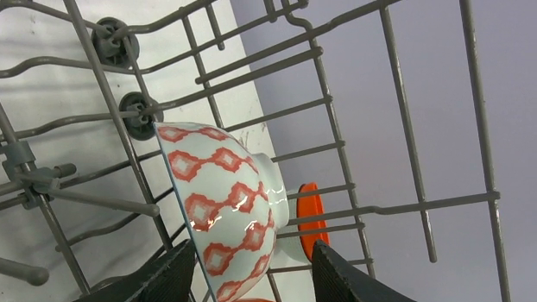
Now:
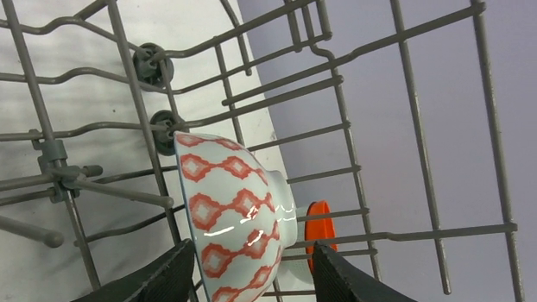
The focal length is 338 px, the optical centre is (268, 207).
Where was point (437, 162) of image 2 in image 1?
[418, 132]
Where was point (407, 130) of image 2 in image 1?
[388, 101]
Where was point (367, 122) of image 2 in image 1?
[348, 95]
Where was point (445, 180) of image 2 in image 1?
[427, 149]
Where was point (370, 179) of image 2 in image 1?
[354, 153]
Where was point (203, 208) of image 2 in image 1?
moved
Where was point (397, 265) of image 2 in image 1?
[384, 237]
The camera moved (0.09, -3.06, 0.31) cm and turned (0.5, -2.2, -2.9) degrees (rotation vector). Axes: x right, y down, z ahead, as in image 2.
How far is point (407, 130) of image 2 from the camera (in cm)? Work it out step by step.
Match in image 1: (388, 101)
Lens distortion: small
Corrected for the turn = (388, 101) rotated by (-0.5, 2.2, 2.9) degrees = (408, 109)
Disparity in y = 109 - 130 = -21 px
Pixels from centre = 109 - 207 = -98 px
Depth = (focal length * move down - pixels from centre * move ahead) / disparity = (338 * (-3.06) - (-98) * 0.31) / (-21) = (-1034.28 - (-30.38)) / (-21) = -1003.9 / (-21) = 47.8 cm
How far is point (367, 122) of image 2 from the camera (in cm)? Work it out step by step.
Match in image 1: (348, 95)
Lens distortion: small
Corrected for the turn = (348, 95) rotated by (-0.5, 2.2, 2.9) degrees = (367, 102)
Disparity in y = 102 - 122 = -20 px
Pixels from centre = 102 - 207 = -105 px
Depth = (focal length * move down - pixels from centre * move ahead) / disparity = (338 * (-3.06) - (-105) * 0.31) / (-20) = (-1034.28 - (-32.55)) / (-20) = -1001.73 / (-20) = 50.1 cm
